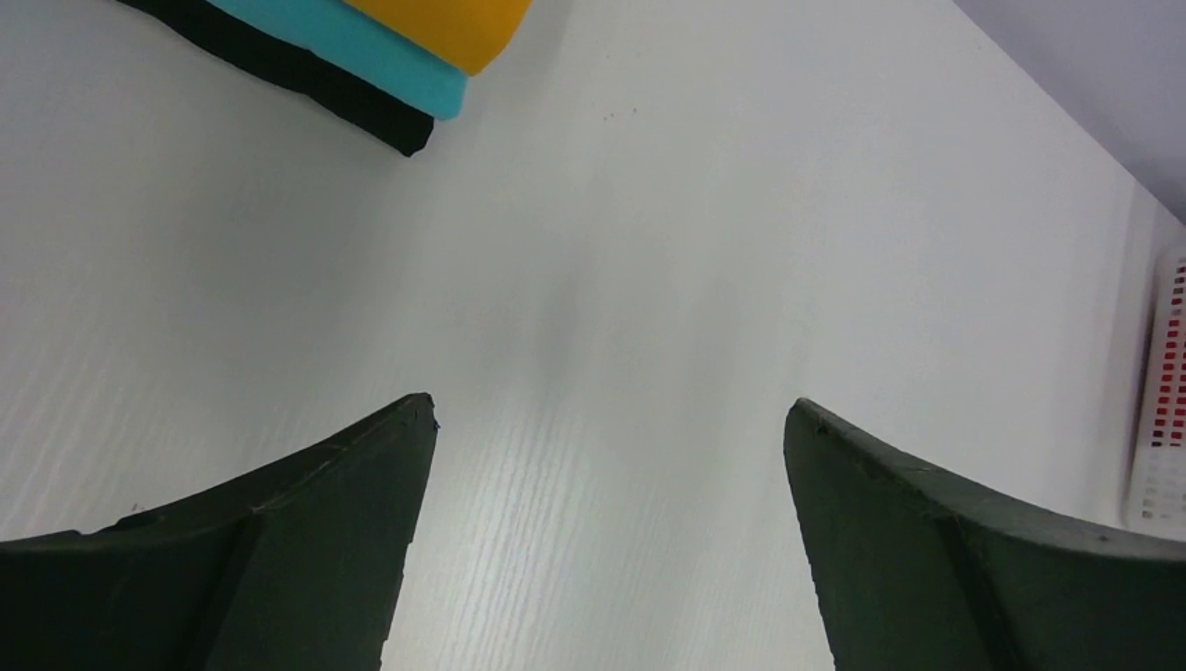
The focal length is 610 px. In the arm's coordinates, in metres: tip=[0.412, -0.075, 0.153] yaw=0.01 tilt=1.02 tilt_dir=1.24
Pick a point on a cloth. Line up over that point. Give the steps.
Cloth: at (260, 55)
Where the gripper would land: (457, 395)
Gap right in the image ≈ -0.081 m
Gap up in the image ≈ 0.124 m
Image right, in the arm's axes = (cos(yaw), sin(yaw)) = (cos(0.01), sin(0.01)) = (1.000, 0.010)
Image up, in the arm's axes = (-sin(yaw), cos(yaw)) = (-0.010, 1.000)
Move = gap right · image right + gap up · image up = -0.081 · (1.000, 0.010) + 0.124 · (-0.010, 1.000) = (-0.082, 0.123) m
New position = tip + move = (0.412, -0.075) + (-0.082, 0.123) = (0.330, 0.048) m
Distance to move = √((-0.082)² + 0.123²) = 0.148 m
Lined up already (within 0.02 m)? 0.148 ≥ 0.02, so no
